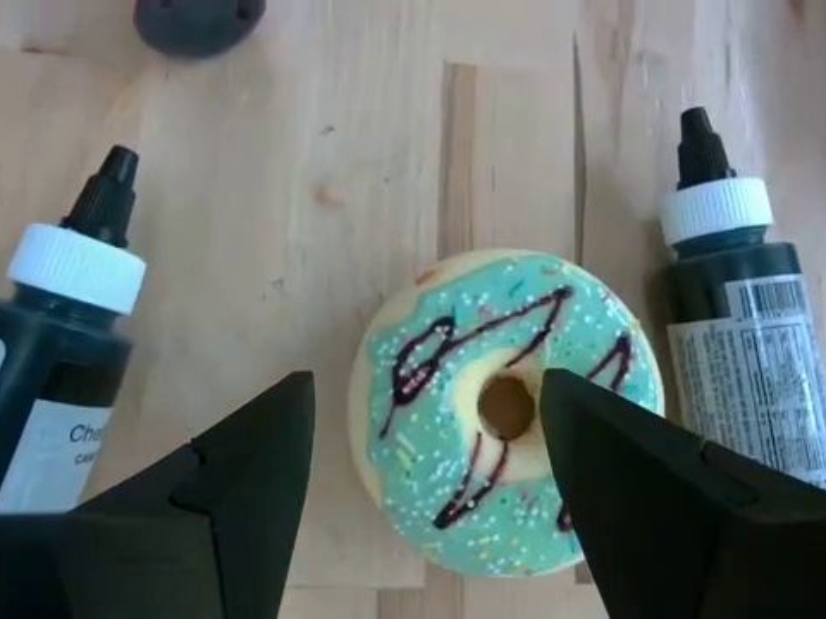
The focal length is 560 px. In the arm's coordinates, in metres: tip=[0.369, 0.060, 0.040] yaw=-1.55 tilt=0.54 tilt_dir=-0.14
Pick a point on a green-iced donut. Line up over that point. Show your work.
Green-iced donut: pixel (503, 413)
Spot straight below the gripper: (425, 400)
Offset right in the image ≈ 0.024 m
Offset up in the image ≈ -0.003 m
Image right, in the arm's axes = (cos(yaw), sin(yaw)) = (cos(-1.55), sin(-1.55)) = (0.021, -1.000)
Image up, in the arm's axes = (-sin(yaw), cos(yaw)) = (1.000, 0.021)
Move = offset right · image right + offset up · image up = 0.024 · (0.021, -1.000) + (-0.003) · (1.000, 0.021) = (-0.002, -0.024) m
Target = tip + move = (0.369, 0.060) + (-0.002, -0.024) = (0.367, 0.036) m
Distance to move = √((-0.002)² + (-0.024)²) = 0.024 m
Lined up before the move (within 0.02 m)? 0.024 ≥ 0.02, so no
